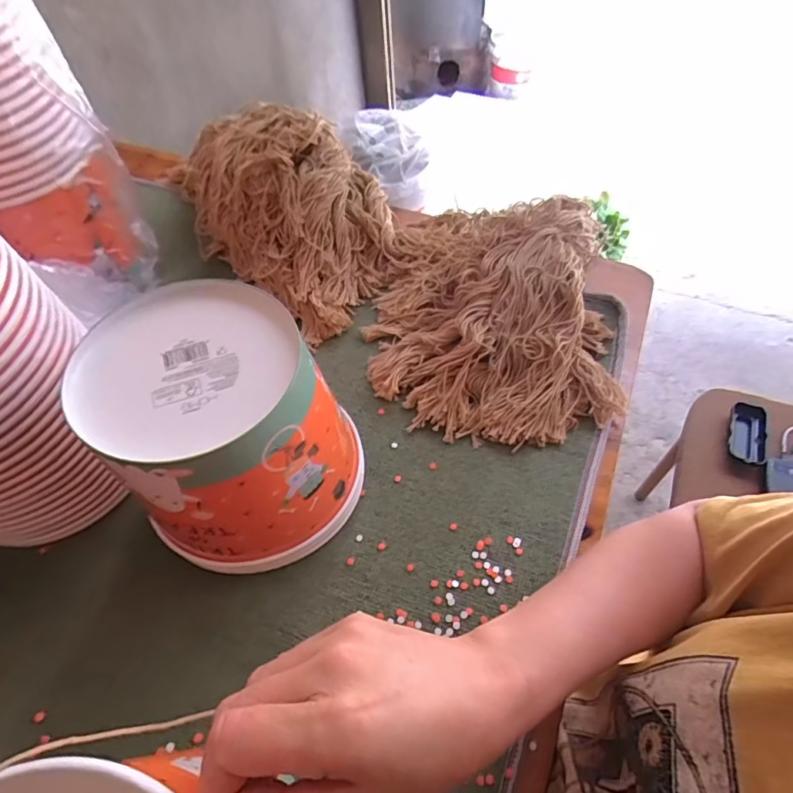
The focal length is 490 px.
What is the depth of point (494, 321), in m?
0.43
